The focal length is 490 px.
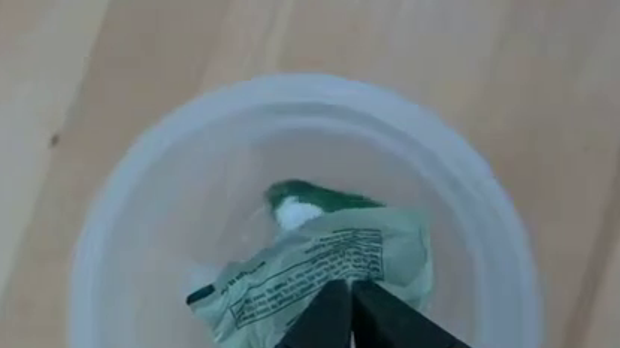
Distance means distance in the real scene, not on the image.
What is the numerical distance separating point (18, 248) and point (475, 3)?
0.186 m

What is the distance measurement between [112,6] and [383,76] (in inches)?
4.22

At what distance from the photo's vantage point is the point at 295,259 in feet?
0.379

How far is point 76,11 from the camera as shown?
0.625 ft

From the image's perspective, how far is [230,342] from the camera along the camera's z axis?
0.115 m

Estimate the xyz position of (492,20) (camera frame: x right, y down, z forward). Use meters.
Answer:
(0.061, -0.051, 0.167)

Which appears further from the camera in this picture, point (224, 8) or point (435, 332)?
point (224, 8)

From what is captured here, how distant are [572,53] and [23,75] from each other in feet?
0.654

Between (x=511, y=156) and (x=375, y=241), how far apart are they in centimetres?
6.9

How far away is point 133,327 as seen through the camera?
0.151 m

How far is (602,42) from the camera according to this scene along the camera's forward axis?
6.32 inches

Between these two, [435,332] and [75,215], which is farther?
[75,215]

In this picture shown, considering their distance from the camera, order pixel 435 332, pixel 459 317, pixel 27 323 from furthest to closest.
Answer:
pixel 27 323
pixel 459 317
pixel 435 332

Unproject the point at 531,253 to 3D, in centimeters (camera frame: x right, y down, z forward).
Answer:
(6.9, 2.5, 15.1)

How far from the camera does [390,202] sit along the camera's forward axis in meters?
0.153

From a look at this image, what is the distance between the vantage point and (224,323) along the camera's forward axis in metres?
0.116

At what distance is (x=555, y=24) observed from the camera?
164 millimetres

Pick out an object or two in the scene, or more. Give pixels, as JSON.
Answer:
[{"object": "clear cup", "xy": [120, 236]}]
